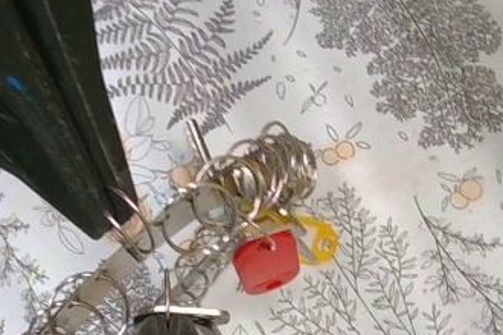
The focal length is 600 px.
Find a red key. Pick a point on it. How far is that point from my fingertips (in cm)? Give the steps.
Where the fingertips would meet: pixel (168, 330), depth ≈ 14.9 cm
Red key: pixel (267, 261), depth ≈ 20.4 cm
Ahead = object depth - fingertip depth = 20.4 - 14.9 = 5.5 cm
Right of the fingertips ≈ 3.3 cm
Down from the fingertips ≈ -1.6 cm
Straight-line distance = √(ahead² + right² + down²) = √(5.5² + 3.3² + (-1.6)²) = 6.6 cm
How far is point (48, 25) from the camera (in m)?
0.124
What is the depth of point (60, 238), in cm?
32.2
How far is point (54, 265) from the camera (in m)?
0.319
